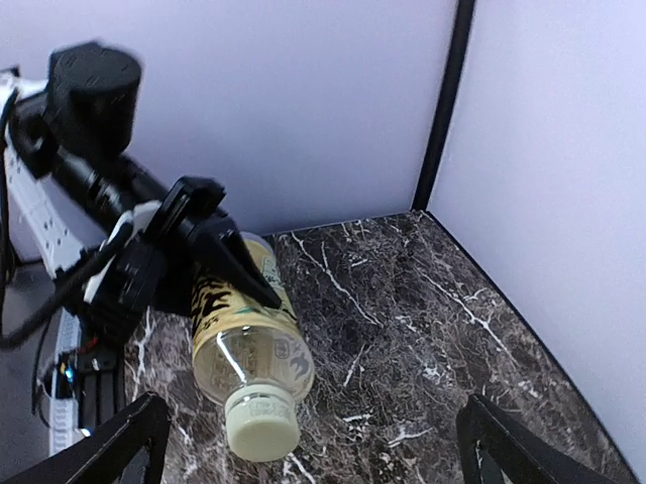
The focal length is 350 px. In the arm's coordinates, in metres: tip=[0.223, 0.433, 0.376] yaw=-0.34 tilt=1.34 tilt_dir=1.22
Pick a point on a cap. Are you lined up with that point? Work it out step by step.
Cap: pixel (263, 433)
Spot straight below the gripper: below the image
Offset right in the image ≈ -0.018 m
Offset up in the image ≈ 0.006 m
Image right, in the arm's axes = (cos(yaw), sin(yaw)) = (cos(-0.34), sin(-0.34)) = (0.943, -0.333)
Image up, in the arm's axes = (-sin(yaw), cos(yaw)) = (0.333, 0.943)
Move = offset right * image right + offset up * image up = -0.018 * (0.943, -0.333) + 0.006 * (0.333, 0.943) = (-0.015, 0.012) m
Goal = tip + move = (0.223, 0.433) + (-0.015, 0.012) = (0.208, 0.445) m
Distance to move = sqrt((-0.015)^2 + 0.012^2) = 0.019 m
Lined up (within 0.02 m)? 0.019 < 0.02, so yes
